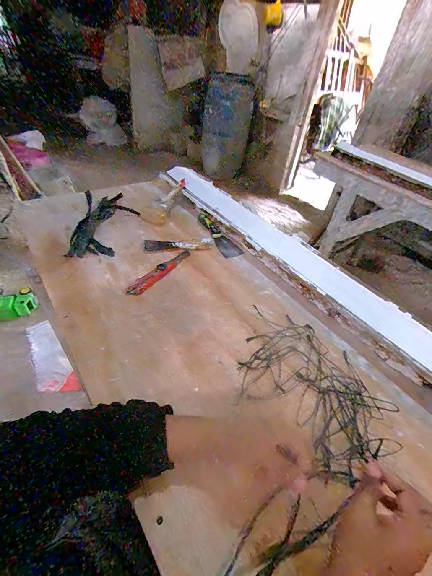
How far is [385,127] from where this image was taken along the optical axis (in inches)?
64.02

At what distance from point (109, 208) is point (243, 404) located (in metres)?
0.60

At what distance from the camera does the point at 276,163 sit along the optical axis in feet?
8.55

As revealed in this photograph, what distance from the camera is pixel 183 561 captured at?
28.8 centimetres

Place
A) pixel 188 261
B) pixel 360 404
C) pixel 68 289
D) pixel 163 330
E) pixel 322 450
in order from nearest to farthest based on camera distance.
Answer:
pixel 322 450 < pixel 360 404 < pixel 163 330 < pixel 68 289 < pixel 188 261

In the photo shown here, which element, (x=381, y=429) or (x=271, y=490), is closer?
(x=271, y=490)

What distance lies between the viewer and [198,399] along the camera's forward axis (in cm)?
40.9

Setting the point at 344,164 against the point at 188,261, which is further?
the point at 344,164

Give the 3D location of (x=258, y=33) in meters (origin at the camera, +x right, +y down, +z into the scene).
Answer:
(0.343, -2.051, 2.142)

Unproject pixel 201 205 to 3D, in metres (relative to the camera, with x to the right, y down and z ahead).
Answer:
(-0.043, -0.245, 0.786)

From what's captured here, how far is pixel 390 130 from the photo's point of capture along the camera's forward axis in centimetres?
161.8

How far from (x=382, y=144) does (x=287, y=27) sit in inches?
50.67

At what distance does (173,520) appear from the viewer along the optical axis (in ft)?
1.02

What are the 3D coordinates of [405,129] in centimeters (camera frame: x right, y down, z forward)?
(114.0, -95.1, 159.8)

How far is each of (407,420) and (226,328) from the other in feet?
1.05

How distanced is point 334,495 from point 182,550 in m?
0.19

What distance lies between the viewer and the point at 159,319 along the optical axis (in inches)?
20.25

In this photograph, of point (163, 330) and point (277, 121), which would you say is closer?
point (163, 330)

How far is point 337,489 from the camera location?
0.34 meters

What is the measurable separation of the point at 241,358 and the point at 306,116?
2.58 metres

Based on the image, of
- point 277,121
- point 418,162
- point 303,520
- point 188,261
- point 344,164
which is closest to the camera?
point 303,520

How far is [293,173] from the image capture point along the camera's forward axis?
2618 millimetres

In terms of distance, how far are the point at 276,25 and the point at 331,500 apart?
292.7 cm
